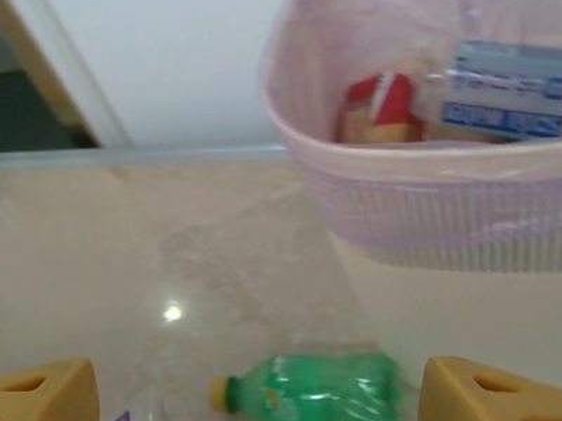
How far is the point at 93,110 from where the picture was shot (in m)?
0.904

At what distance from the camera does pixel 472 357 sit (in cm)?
40.0

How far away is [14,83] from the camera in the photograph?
2.927 m

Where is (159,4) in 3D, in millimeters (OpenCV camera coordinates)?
(-162, -274, 715)

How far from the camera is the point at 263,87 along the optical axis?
308 millimetres

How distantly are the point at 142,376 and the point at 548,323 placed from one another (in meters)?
0.386

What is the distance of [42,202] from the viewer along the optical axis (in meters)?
0.810

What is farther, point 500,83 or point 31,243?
point 31,243

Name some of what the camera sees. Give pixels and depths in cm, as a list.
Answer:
- green bottle [309,393]: 44.9 cm

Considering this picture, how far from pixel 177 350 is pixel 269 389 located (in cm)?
15.1

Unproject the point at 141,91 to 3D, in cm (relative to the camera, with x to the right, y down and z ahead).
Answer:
(-21.9, -18.6, 84.8)

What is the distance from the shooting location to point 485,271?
30.9cm

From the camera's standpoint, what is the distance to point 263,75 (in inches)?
12.49

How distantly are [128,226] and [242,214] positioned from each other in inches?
6.28

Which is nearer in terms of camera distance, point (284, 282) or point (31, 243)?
point (284, 282)

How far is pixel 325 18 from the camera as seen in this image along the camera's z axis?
0.405 meters

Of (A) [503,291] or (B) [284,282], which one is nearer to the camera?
(A) [503,291]

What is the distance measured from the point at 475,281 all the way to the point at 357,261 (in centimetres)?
7.1
